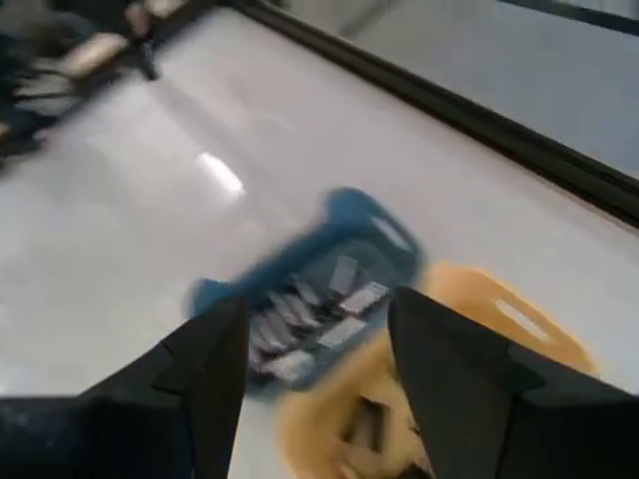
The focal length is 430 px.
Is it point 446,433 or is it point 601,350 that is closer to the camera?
point 446,433

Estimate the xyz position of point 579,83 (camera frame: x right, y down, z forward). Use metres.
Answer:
(0.838, -0.507, 1.471)

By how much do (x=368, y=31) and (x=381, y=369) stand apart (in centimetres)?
200.6

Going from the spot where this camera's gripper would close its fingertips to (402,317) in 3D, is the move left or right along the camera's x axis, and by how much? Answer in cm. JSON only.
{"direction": "right", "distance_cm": 1.8}

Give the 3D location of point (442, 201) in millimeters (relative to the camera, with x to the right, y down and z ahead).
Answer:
(99, -31, 361)

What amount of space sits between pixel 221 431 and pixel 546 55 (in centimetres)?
184.2

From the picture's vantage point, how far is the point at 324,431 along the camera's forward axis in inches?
10.99

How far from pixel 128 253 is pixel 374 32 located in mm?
1865

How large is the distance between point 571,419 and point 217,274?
35.5cm

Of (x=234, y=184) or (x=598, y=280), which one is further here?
(x=234, y=184)

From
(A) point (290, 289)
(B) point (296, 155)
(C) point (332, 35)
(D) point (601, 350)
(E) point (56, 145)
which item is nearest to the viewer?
(D) point (601, 350)

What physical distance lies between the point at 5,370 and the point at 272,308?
0.285 metres

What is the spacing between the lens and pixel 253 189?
43.1cm

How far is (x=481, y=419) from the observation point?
0.223ft

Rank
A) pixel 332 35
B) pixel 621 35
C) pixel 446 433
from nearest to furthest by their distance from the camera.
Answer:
1. pixel 446 433
2. pixel 332 35
3. pixel 621 35

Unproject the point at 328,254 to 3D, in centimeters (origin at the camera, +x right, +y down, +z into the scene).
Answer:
(0.6, 1.2, 35.1)

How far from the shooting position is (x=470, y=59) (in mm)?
1691

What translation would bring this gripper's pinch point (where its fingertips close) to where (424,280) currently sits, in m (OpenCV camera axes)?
(0.062, 0.006, 0.157)

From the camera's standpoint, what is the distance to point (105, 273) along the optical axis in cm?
42.6

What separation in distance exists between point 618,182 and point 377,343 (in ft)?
0.671

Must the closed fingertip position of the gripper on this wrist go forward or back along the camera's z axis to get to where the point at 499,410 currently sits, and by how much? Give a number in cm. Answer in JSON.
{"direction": "back", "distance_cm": 4.6}

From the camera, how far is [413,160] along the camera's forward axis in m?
0.394

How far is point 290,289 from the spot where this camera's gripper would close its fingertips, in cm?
23.4

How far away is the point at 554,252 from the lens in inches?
12.37

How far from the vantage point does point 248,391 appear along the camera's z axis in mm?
309

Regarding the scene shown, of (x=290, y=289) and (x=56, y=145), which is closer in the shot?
(x=290, y=289)

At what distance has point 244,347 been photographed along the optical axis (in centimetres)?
9.5
